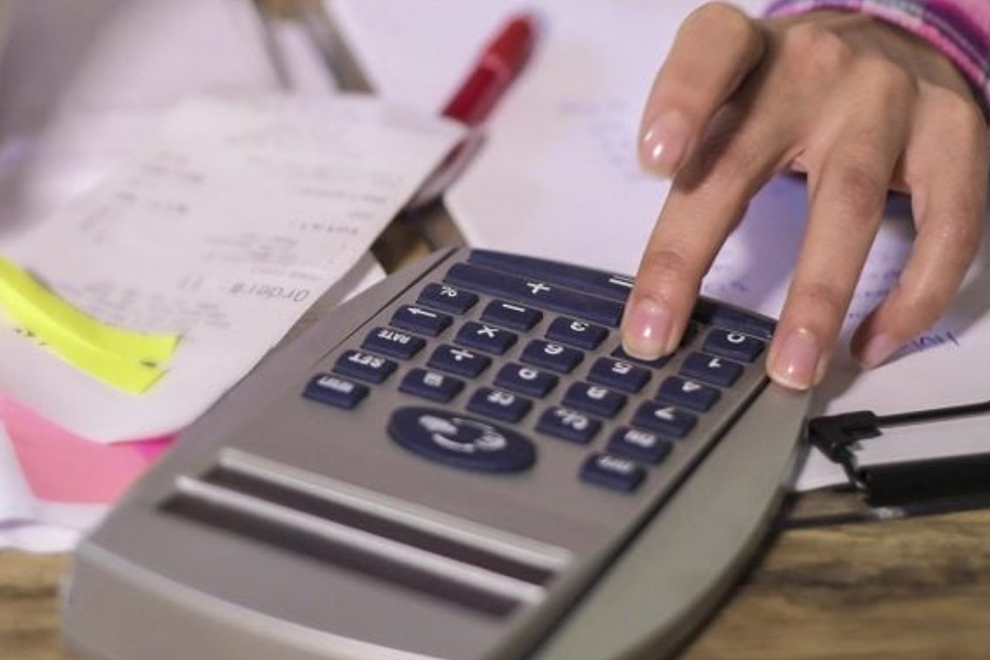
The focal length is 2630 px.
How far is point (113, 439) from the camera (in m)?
0.668
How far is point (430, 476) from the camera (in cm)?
61.0
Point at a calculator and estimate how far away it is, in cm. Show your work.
Position in the image: (442, 509)
Edge pixels: (63, 622), (806, 403)
Size in pixels = √((806 - 63)² + (622 - 403)²) = 775 px
Actual size ≈ 17.8 cm
Depth = focal length × actual size / size in pixels = 2630 × 17.8 / 775 = 60.4 cm
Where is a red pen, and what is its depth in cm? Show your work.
Position in the image: (481, 100)
Edge pixels: (418, 208), (526, 14)
Size in pixels = √((526 - 418)² + (208 - 14)²) = 222 px
Actual size ≈ 7.2 cm
Depth = focal length × actual size / size in pixels = 2630 × 7.2 / 222 = 85.3 cm
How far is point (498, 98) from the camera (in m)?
0.846
